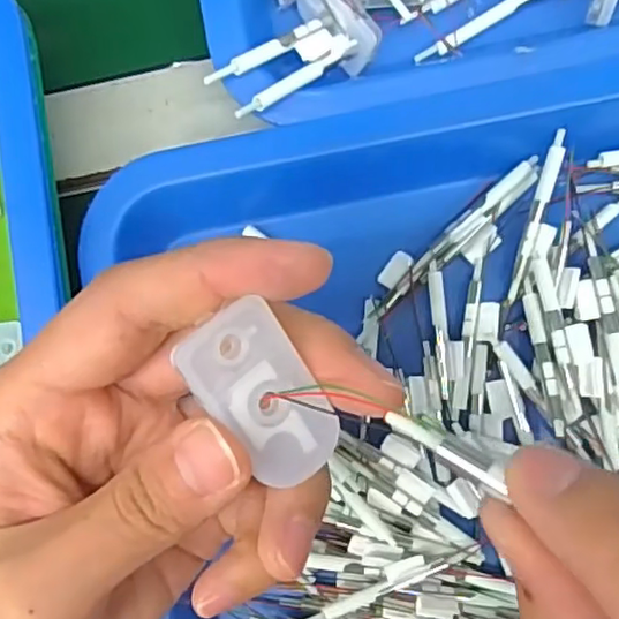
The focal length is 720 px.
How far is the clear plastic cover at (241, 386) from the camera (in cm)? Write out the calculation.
Endpoints: (210, 317), (310, 478)
Physical size ≈ 3.6 cm
Size in the image = sqrt((310 - 210)^2 + (478 - 317)^2) = 190 px
Distance from the camera = focal length * physical size / size in the image = 720 * 3.6 / 190 = 13.6 cm
